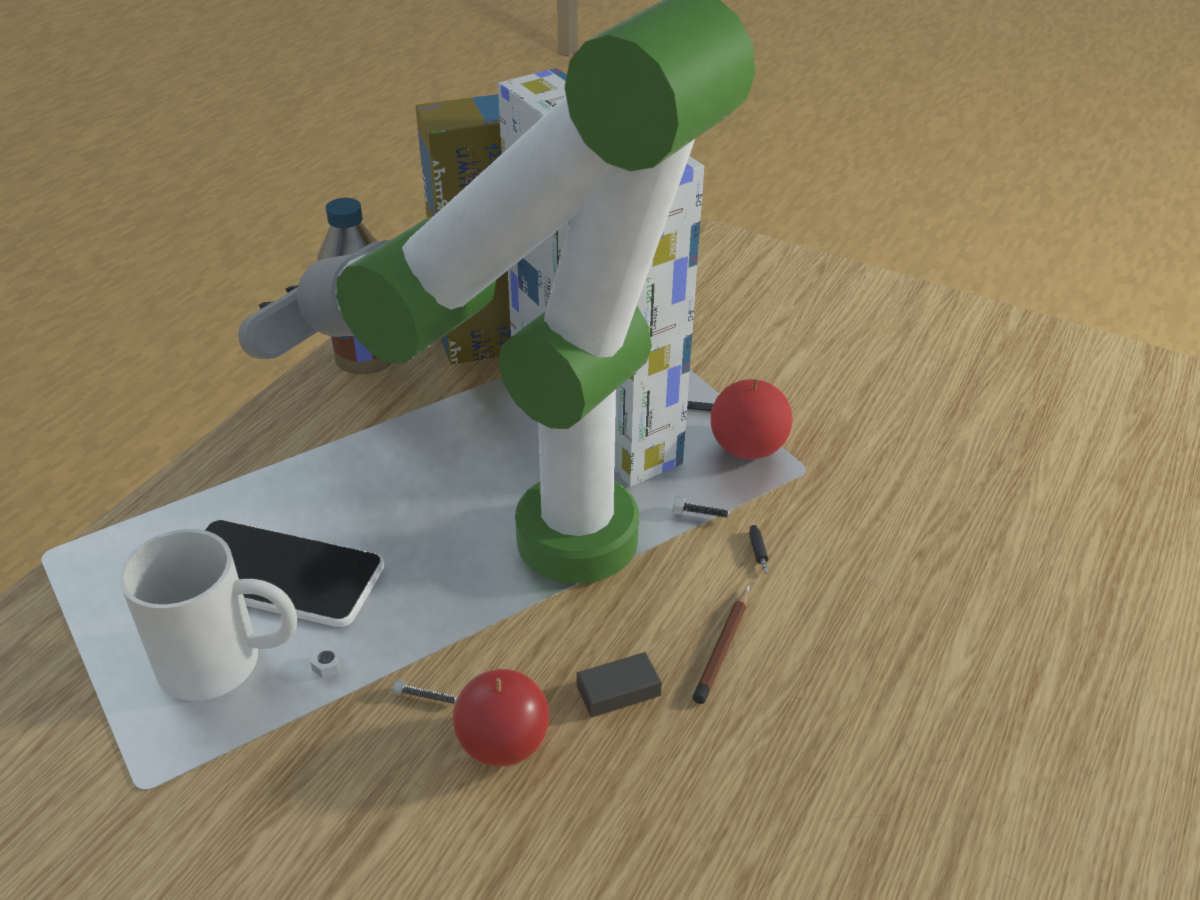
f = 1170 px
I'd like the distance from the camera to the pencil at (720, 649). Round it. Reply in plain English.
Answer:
Close to 83 cm.
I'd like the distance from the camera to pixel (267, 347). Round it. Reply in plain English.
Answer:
Close to 87 cm.
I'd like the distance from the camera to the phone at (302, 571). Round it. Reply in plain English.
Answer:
Close to 88 cm.
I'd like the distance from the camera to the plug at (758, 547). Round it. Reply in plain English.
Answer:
Close to 91 cm.
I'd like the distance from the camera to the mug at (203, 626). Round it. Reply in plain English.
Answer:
Close to 76 cm.
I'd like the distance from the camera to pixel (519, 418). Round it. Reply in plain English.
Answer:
Close to 104 cm.
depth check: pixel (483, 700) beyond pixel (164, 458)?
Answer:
No
